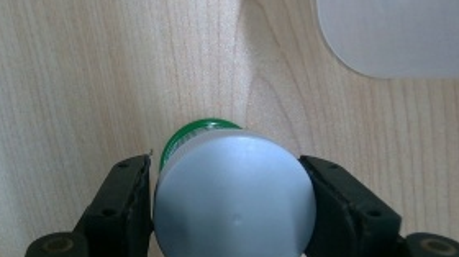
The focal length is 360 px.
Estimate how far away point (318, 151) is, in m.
0.141
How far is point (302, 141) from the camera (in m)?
0.139
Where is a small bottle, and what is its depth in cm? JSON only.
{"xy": [235, 205], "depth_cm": 8.1}
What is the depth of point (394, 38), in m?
0.133
